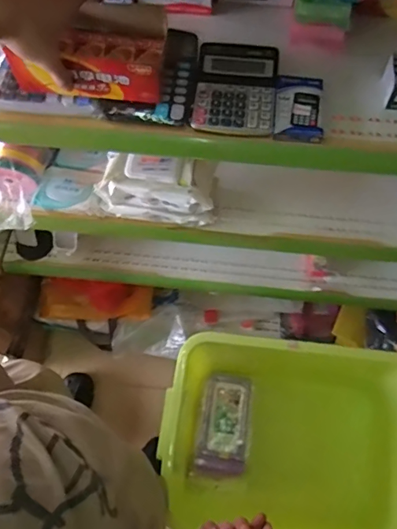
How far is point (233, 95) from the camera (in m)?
0.633
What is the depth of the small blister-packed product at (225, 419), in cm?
112.5
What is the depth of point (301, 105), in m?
0.628
